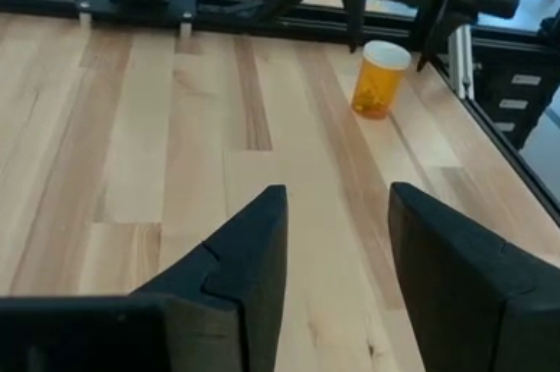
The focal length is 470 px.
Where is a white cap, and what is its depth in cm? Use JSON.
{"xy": [384, 54], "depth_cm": 44.3}
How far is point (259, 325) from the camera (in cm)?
7.0
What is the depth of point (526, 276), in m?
0.06
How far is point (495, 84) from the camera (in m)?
0.67
